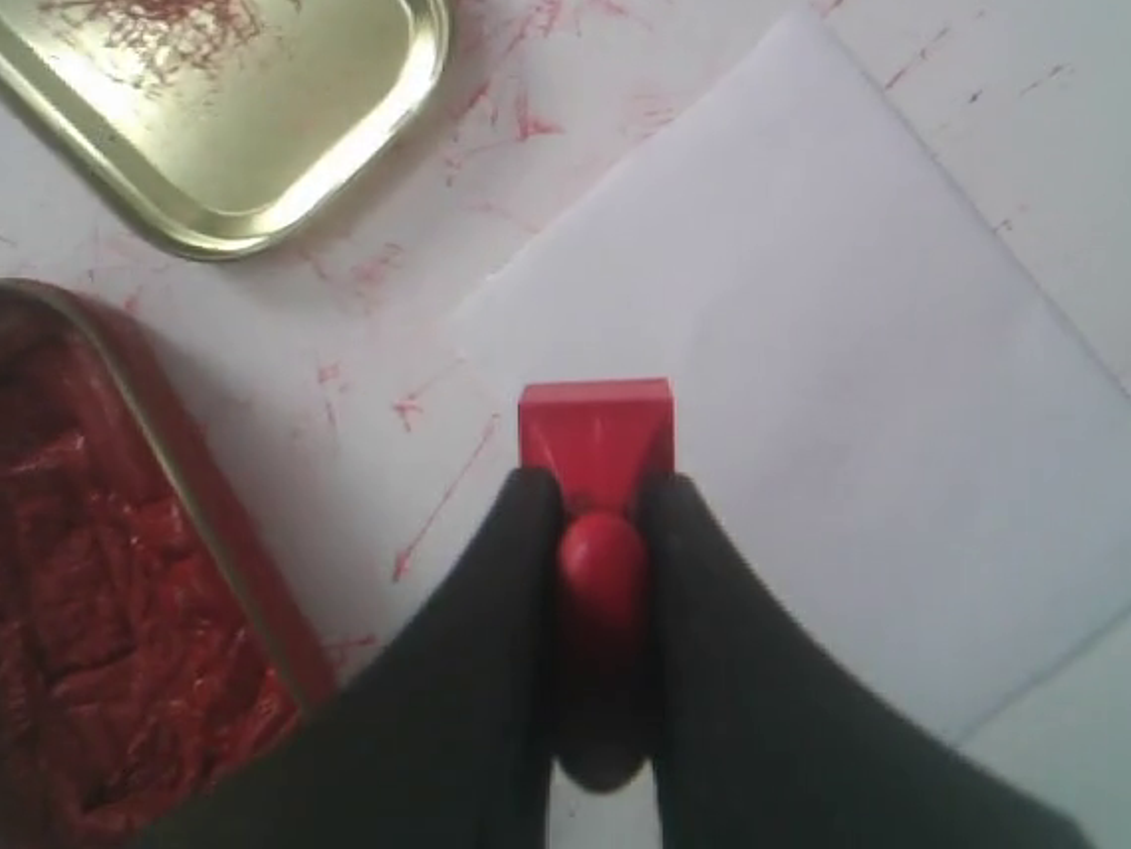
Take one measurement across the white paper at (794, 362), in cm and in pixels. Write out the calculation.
Physical span ≈ 14.8 cm
Edge pixels: (622, 165), (1059, 664)
Span in the image = √((1059 - 622)² + (664 - 165)²) = 663 px
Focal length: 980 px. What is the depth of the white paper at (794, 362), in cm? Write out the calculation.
Depth = focal length · physical span / span in the image = 980 · 14.8 / 663 = 21.9 cm
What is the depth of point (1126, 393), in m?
0.223
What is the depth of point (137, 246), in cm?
21.9
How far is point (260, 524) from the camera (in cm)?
21.8
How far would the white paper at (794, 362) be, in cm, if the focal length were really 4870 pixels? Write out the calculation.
Depth = focal length · physical span / span in the image = 4870 · 14.8 / 663 = 108.7 cm
